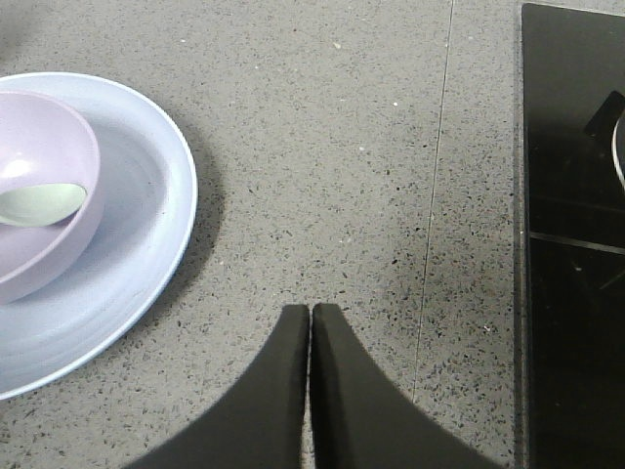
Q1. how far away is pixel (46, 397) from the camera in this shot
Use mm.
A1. roughly 255 mm

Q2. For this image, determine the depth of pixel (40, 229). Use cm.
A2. roughly 30.0 cm

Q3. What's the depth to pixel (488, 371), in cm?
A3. roughly 27.0 cm

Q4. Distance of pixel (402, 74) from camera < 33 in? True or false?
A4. true

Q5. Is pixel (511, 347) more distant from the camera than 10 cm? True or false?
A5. true

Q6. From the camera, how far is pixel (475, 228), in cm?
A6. roughly 31.9 cm

